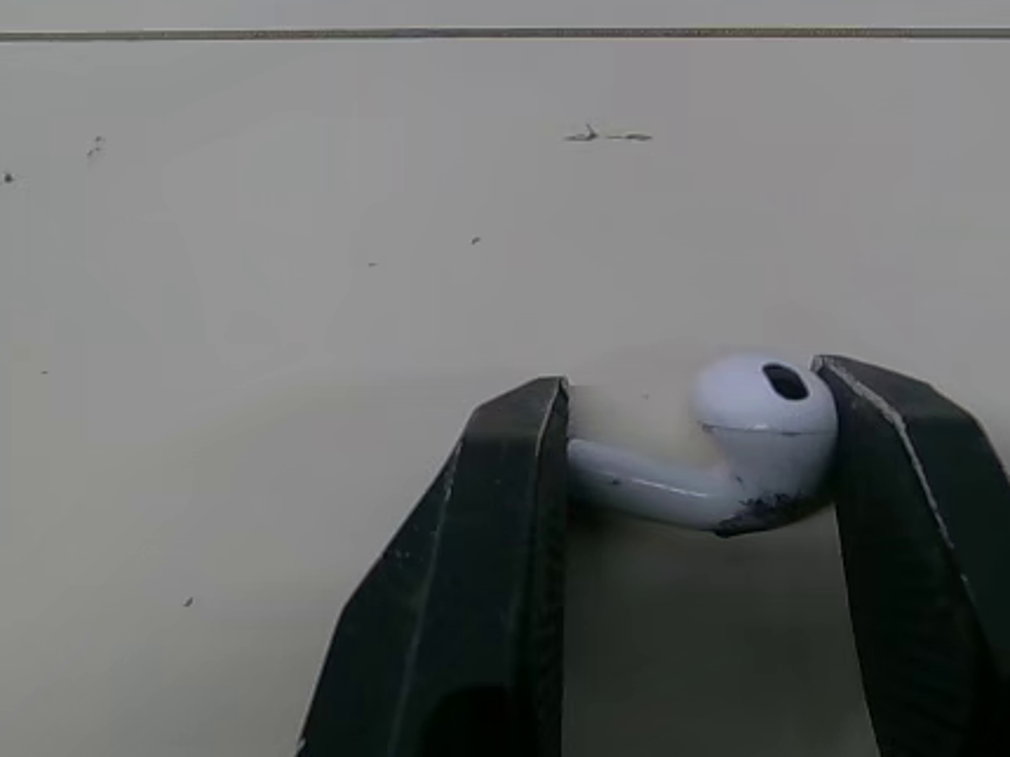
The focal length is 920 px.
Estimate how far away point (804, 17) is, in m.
0.14
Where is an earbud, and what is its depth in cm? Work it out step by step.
Location: (766, 412)
Edges: (618, 509), (832, 402)
Size in the image = √((832 - 618)² + (509 - 402)²) = 239 px
Real size ≈ 2.4 cm
Distance = focal length × real size / size in the image = 920 × 2.4 / 239 = 9.2 cm
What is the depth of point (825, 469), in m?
0.09
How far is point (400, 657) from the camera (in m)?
0.06
